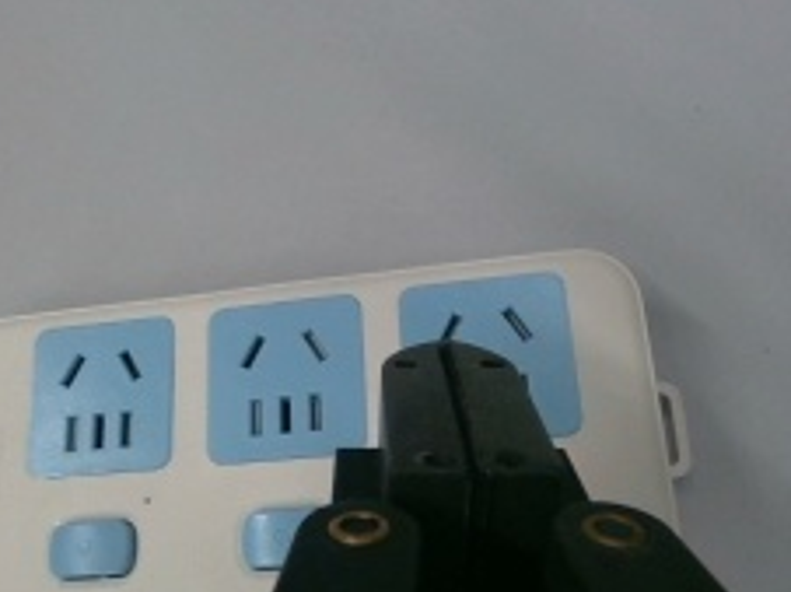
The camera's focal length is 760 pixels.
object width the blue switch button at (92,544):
12 millimetres.
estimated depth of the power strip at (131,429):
163 millimetres.
